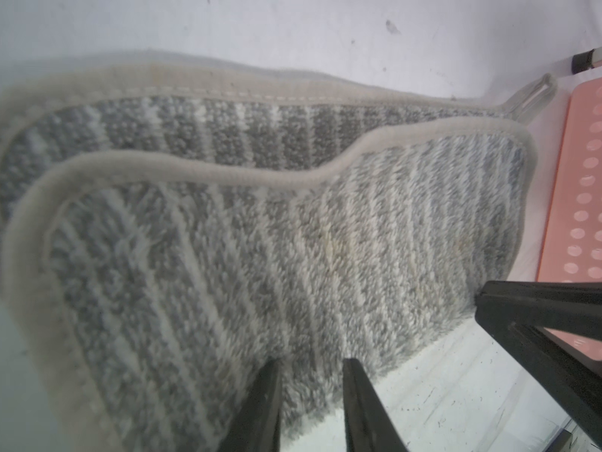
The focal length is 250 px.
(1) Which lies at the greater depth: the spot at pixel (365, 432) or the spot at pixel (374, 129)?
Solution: The spot at pixel (374, 129) is further away.
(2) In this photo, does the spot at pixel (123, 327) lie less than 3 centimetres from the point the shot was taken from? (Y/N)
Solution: N
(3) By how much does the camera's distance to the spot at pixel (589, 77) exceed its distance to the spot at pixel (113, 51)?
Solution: By about 17.8 centimetres.
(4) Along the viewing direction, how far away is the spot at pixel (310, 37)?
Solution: Maybe 8.8 centimetres.
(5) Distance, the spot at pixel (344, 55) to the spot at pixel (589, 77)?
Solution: The distance is about 30.1 centimetres.
